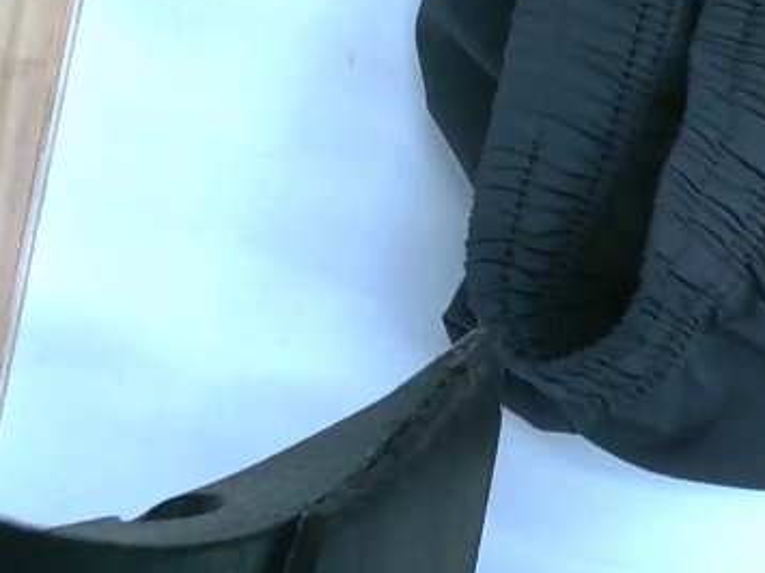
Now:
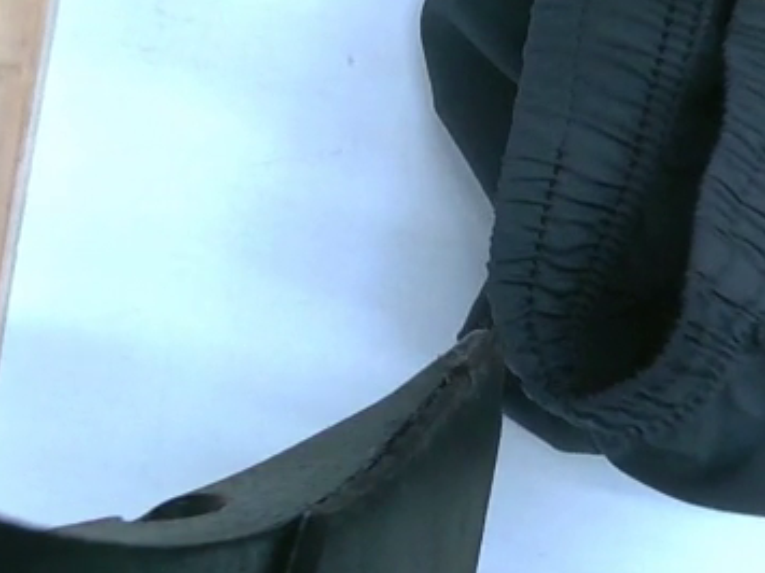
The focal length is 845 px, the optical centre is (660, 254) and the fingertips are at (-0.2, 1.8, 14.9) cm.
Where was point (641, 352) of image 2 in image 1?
[603, 325]
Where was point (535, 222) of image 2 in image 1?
[511, 207]
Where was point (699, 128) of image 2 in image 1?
[666, 126]
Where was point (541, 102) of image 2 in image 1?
[520, 98]
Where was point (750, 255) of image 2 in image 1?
[708, 241]
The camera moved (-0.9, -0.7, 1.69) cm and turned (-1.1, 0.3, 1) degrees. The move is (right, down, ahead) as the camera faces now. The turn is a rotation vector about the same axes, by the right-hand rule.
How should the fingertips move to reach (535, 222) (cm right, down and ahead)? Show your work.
Same point in image 1: (511, 207)
Lens distortion: small
Corrected for the turn = (511, 207) rotated by (1.1, -0.3, -1) degrees = (505, 193)
Parallax in x = 505 - 535 = -30 px
Pixels from centre = 505 - 660 = -155 px
Depth = (focal length · move right - pixels from centre · move ahead) / parallax = (845 · (-0.9) - (-155) · 1.69) / (-30) = (-760.5 - (-261.95)) / (-30) = -498.55 / (-30) = 16.6 cm
Right of the camera = (x - centre x) · depth / focal length = (535 - 660) · 16.6 / 845 = -2.5 cm
Down from the camera = (y - centre y) · depth / focal length = (222 - 254) · 16.6 / 845 = -0.6 cm
From the fingertips = (right, down, depth) - fingertips = (-2.5, -0.6, 16.6) - (-0.2, 1.8, 14.9) = (-2.3, -2.4, 1.7) cm
Would closing now pinch that exact spot? no
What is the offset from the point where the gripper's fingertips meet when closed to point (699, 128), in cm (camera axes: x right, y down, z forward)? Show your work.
Same point in image 1: (666, 126)
Lens distortion: small
Corrected for the turn = (666, 126) rotated by (1.1, -0.3, -1) degrees = (659, 109)
Parallax in x = 659 - 699 = -40 px
Pixels from centre = 659 - 660 = -1 px
Depth = (focal length · move right - pixels from centre · move ahead) / parallax = (845 · (-0.9) - (-1) · 1.69) / (-40) = (-760.5 - (-1.69)) / (-40) = -758.81 / (-40) = 19.0 cm
Right of the camera = (x - centre x) · depth / focal length = (699 - 660) · 19.0 / 845 = 0.9 cm
Down from the camera = (y - centre y) · depth / focal length = (128 - 254) · 19.0 / 845 = -2.8 cm
From the fingertips = (right, down, depth) - fingertips = (0.9, -2.8, 19.0) - (-0.2, 1.8, 14.9) = (1.1, -4.6, 4.1) cm
Would closing now pinch that exact spot? no
